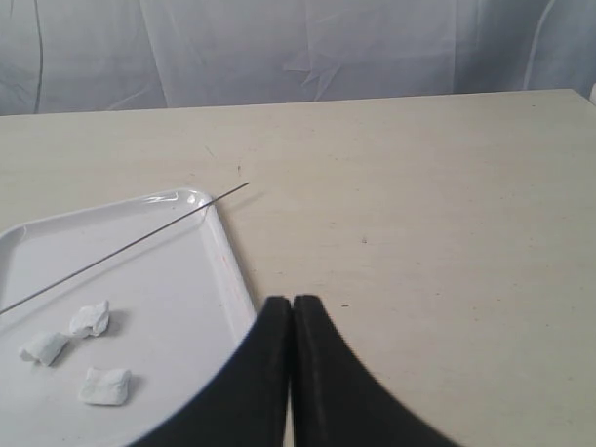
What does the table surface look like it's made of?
It looks like it's made of light-coloured wood.
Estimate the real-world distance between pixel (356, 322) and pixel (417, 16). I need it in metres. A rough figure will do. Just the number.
0.53
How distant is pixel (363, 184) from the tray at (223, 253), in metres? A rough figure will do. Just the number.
0.17
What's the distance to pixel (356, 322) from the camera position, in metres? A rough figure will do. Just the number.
0.35
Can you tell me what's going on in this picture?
A dark gripper reaches over a light tabletop beside a white tray that holds three small crumpled white pieces and has a thin stick lying across it.
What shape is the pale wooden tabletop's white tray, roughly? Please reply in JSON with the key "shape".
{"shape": "rectangle with rounded corners"}
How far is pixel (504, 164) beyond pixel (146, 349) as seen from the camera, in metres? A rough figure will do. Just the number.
0.17
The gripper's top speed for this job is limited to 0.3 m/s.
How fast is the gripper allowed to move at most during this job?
It may move at up to 0.3 m/s.
